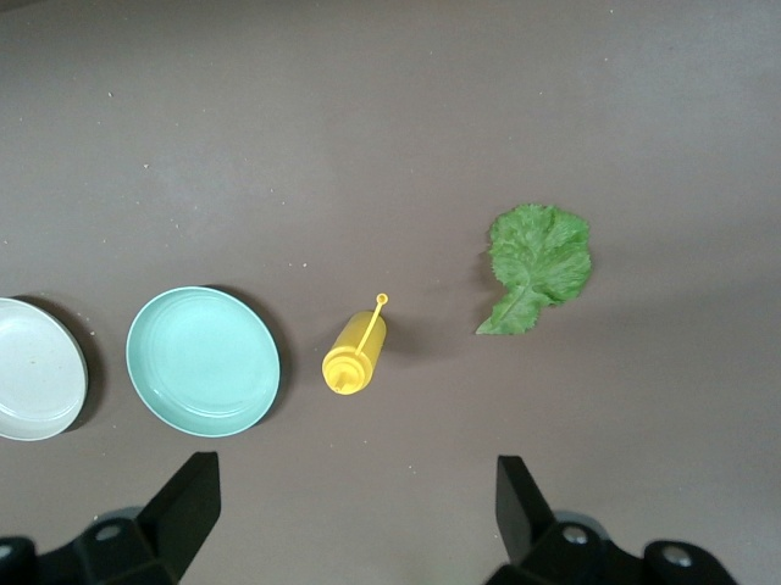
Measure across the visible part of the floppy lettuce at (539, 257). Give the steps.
Physical size ≈ 14.1 cm
Opposite edges: (530, 328), (546, 206)
Size in the image = sqrt((546 - 530)^2 + (328 - 206)^2) = 123 px
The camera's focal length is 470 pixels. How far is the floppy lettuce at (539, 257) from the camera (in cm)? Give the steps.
Depth = focal length * physical size / size in the image = 470 * 14.1 / 123 = 53.9 cm
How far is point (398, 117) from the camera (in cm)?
52.4
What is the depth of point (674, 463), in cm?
58.2
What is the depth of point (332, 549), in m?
0.656
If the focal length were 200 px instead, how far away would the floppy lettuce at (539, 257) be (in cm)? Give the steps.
Depth = focal length * physical size / size in the image = 200 * 14.1 / 123 = 22.9 cm
